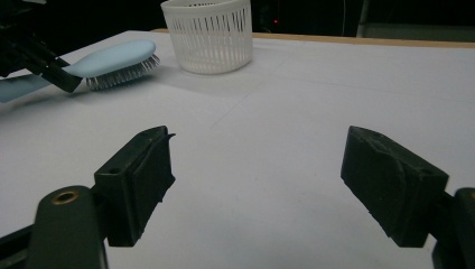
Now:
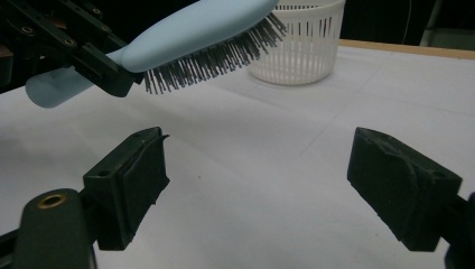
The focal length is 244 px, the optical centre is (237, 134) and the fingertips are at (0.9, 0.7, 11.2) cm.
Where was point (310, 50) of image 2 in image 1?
[230, 43]
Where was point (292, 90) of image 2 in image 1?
[215, 78]
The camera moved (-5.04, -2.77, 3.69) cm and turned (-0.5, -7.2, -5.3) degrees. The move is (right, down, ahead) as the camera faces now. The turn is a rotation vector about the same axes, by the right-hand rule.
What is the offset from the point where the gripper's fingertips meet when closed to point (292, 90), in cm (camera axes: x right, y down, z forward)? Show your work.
Match in image 1: (215, 78)
Lens distortion: small
With the camera's turn undone = (215, 78) rotated by (0.5, 7.2, 5.3) degrees = (251, 75)
Shift in x = 251 - 292 = -41 px
Pixels from centre = 251 - 237 = 14 px
Depth = (focal length * move right - pixels from centre * move ahead) / shift = (244 * (-5.04) - 14 * 3.69) / (-41) = (-1229.76 - 51.66) / (-41) = -1281.42 / (-41) = 31.3 cm
Right of the camera ~ 7.2 cm
Down from the camera ~ -5.6 cm
From the fingertips = (right, down, depth) - fingertips = (7.2, -5.6, 31.3) - (0.9, 0.7, 11.2) = (6.3, -6.3, 20.1) cm
Between the fingers? no
